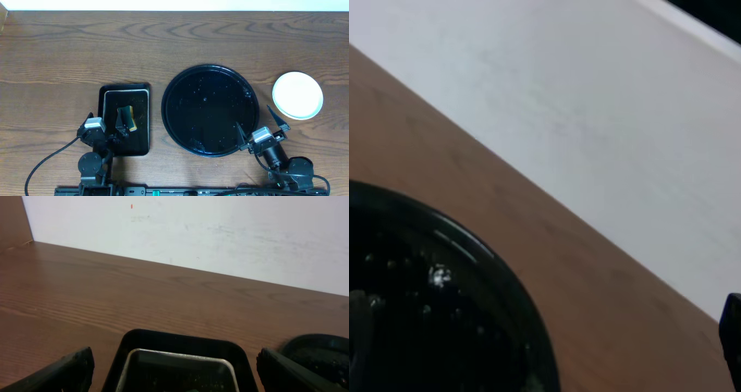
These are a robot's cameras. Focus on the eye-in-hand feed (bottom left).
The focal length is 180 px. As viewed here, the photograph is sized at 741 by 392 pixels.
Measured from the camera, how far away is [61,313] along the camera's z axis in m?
0.340

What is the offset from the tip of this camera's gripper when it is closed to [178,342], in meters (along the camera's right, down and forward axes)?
(0.007, 0.043, 0.186)

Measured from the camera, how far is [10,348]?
26.4 cm

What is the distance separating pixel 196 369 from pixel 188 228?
41.3cm

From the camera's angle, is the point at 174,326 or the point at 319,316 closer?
the point at 174,326

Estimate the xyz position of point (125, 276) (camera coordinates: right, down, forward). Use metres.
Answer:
(-0.140, -0.049, 0.499)

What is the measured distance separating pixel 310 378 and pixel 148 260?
0.583m

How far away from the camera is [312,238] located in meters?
0.515

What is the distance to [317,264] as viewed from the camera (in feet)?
1.805

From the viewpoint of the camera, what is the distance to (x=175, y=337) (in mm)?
277

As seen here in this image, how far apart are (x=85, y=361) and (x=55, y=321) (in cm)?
29.6

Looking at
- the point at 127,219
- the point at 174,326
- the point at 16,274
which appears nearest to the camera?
the point at 174,326

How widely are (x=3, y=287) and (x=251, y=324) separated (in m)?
0.553

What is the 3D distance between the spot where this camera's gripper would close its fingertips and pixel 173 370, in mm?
193

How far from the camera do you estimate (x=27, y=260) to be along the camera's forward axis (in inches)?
19.77

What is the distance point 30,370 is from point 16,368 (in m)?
0.019

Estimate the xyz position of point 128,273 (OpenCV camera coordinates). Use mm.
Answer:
(-136, -61, 518)

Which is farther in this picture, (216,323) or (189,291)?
(189,291)

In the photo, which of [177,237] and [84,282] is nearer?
[84,282]

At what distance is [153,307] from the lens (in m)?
0.397

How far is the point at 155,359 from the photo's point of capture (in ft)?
0.920

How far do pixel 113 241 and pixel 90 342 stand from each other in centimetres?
39.9

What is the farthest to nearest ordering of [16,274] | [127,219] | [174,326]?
[127,219]
[16,274]
[174,326]

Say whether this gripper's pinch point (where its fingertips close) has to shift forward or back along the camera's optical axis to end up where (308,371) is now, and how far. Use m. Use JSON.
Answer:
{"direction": "back", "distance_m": 0.028}

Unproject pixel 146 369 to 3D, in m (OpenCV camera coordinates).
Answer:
(-0.044, 0.112, 0.264)

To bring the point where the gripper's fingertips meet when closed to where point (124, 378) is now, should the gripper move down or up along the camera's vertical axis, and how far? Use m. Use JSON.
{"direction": "down", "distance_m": 0.084}

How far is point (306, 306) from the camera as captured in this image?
1.655 feet
